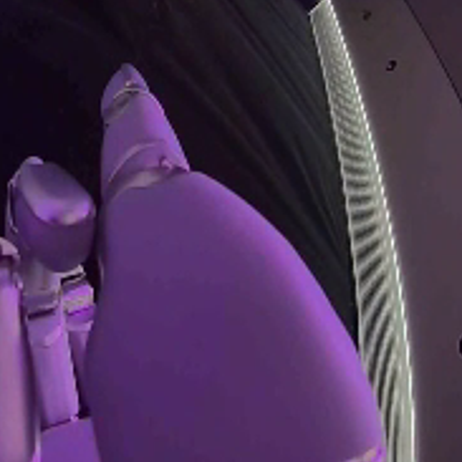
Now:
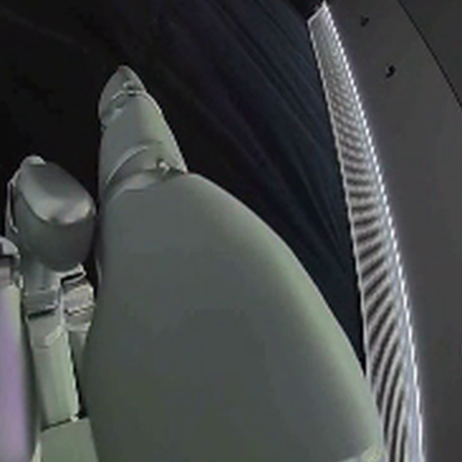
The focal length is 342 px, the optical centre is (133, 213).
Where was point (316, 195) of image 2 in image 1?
[314, 186]
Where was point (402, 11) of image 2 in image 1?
[405, 7]
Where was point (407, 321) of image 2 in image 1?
[402, 317]
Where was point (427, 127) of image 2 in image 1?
[427, 124]
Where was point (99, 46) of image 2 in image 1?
[99, 28]
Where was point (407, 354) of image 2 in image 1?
[402, 351]
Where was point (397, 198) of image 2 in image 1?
[395, 194]
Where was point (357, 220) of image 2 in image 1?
[354, 213]
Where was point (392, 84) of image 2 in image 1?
[393, 78]
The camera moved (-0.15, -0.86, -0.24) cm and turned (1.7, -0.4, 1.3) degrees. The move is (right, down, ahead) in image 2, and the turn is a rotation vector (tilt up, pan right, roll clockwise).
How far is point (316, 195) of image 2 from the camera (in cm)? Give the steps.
In image 1: (314, 186)
Lens distortion: too large to triangulate
Depth ~ 147.6 cm
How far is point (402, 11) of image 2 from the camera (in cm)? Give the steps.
In image 1: (405, 7)
Lens distortion: too large to triangulate
Depth ~ 171.8 cm
